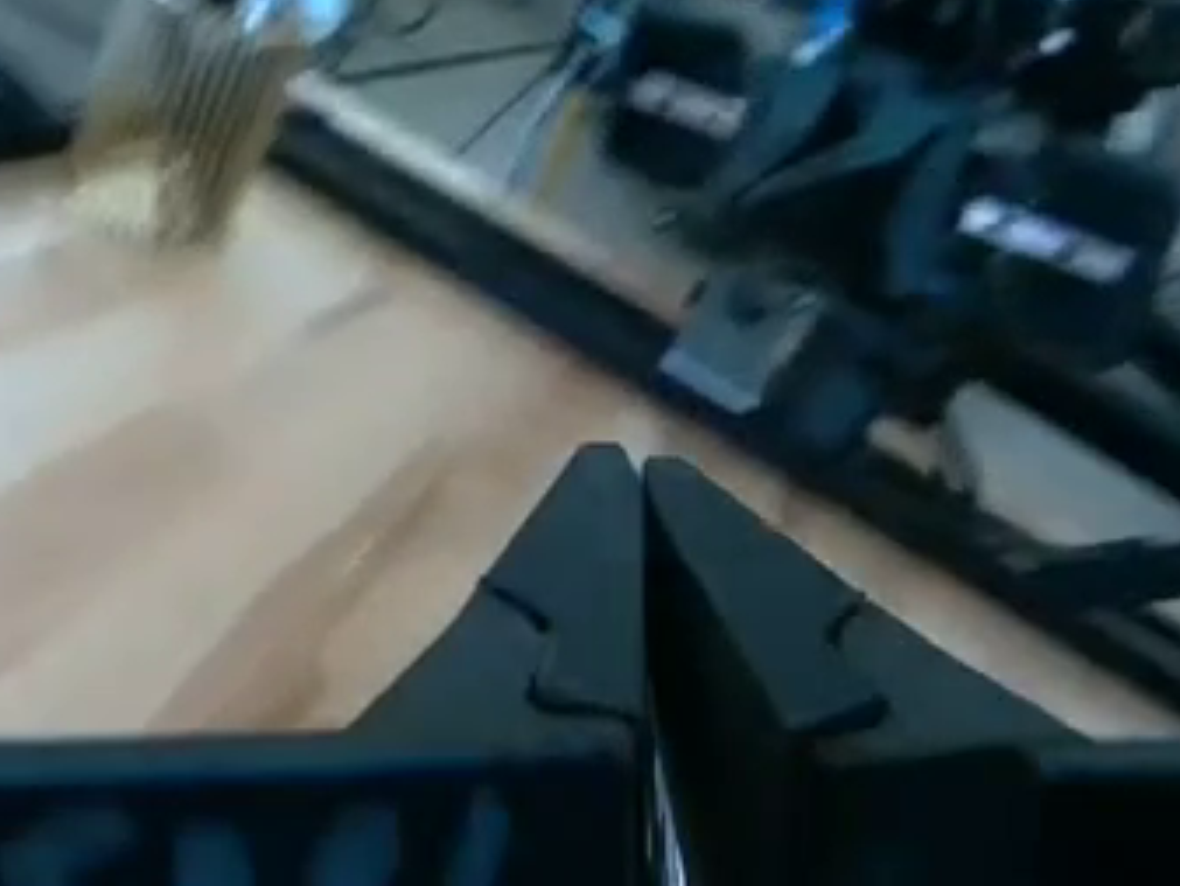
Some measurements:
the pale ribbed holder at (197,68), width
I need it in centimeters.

7.3cm.

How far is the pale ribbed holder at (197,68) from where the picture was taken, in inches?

18.1in.

